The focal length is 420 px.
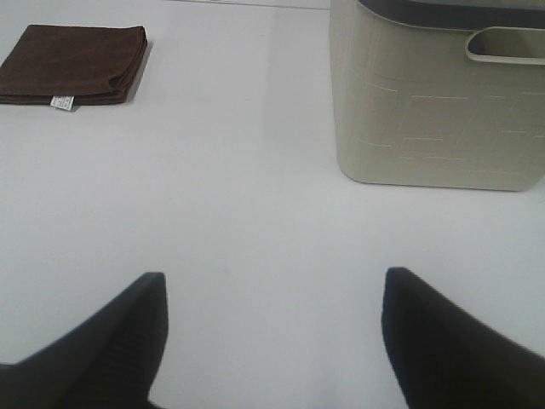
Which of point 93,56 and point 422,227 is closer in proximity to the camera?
point 422,227

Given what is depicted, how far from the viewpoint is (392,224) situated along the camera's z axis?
435mm

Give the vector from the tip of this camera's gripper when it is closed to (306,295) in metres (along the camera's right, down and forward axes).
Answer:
(0.031, 0.063, 0.262)

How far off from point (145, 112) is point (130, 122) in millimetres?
22

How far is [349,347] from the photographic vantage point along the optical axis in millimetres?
355

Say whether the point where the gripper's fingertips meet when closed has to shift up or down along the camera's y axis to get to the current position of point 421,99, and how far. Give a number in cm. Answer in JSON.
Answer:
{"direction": "up", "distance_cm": 10.7}

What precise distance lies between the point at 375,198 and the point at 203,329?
0.730 ft

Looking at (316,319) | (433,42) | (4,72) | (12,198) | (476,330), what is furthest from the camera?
(4,72)

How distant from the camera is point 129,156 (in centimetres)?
47.6

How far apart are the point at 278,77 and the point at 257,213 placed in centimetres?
22.8

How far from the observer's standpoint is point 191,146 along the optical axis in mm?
491

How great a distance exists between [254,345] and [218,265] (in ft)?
0.265

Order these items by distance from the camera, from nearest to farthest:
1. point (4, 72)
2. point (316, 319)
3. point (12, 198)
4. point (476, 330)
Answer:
point (476, 330) < point (316, 319) < point (12, 198) < point (4, 72)

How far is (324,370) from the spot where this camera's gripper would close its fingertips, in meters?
0.253

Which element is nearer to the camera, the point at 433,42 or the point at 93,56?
the point at 433,42

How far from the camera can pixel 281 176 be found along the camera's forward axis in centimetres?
46.8

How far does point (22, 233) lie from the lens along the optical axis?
1.339 feet

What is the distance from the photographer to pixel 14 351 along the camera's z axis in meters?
0.341

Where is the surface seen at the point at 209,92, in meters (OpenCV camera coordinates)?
(-0.082, -0.126, 0.552)

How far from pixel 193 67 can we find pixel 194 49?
0.041m

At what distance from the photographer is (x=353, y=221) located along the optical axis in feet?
1.429

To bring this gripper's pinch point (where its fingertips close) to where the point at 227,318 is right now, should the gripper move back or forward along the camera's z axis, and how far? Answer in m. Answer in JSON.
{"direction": "forward", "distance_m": 0.246}

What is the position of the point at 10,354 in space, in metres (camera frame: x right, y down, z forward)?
(-0.207, 0.130, 0.340)

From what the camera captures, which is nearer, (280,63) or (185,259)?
(185,259)

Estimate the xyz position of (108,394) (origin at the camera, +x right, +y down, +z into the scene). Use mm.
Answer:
(-30, 38, 79)

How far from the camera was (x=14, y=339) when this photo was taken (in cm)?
34.7

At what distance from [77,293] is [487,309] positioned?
361 mm
